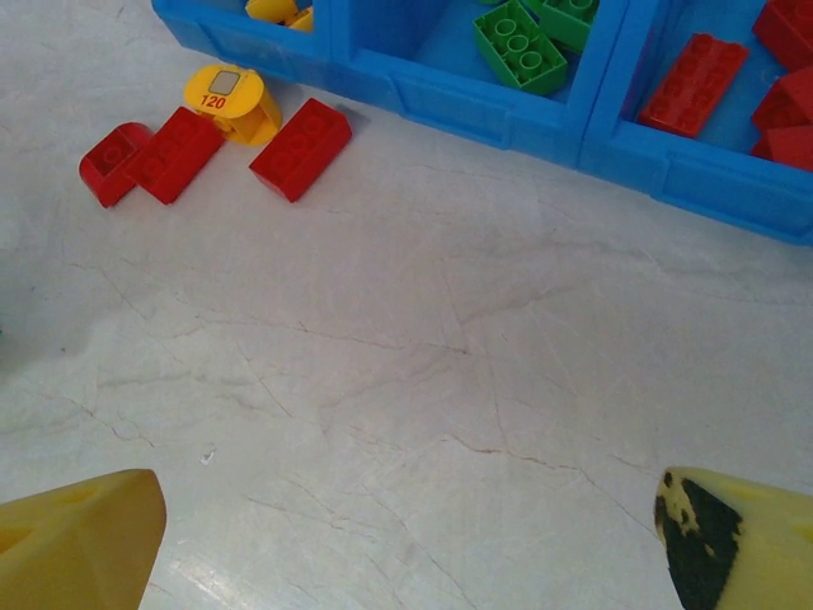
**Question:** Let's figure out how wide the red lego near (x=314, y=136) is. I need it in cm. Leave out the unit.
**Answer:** 3.7

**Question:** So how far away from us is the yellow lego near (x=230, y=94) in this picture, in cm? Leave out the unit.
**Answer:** 33.4

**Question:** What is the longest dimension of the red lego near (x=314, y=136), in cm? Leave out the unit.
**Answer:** 6.5

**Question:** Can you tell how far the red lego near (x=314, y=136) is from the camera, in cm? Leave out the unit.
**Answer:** 32.0

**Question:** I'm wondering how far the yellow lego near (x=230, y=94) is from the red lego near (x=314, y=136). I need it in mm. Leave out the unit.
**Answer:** 69

